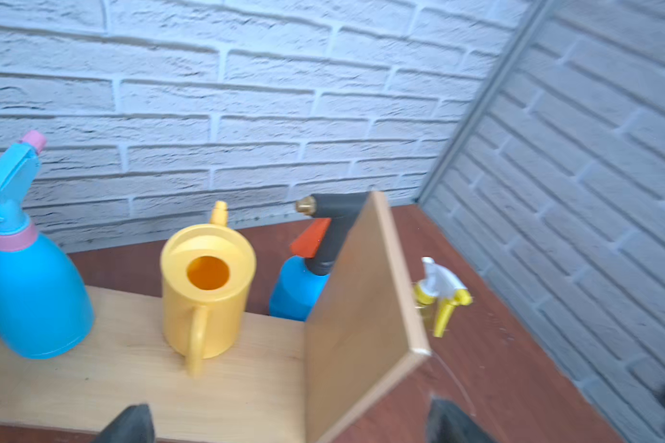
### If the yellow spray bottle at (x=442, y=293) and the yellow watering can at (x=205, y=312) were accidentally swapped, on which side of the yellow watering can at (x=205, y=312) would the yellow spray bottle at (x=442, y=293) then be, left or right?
left

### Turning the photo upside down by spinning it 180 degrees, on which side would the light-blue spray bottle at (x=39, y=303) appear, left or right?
right

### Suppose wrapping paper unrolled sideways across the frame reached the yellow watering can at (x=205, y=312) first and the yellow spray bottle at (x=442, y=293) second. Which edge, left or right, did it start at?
left

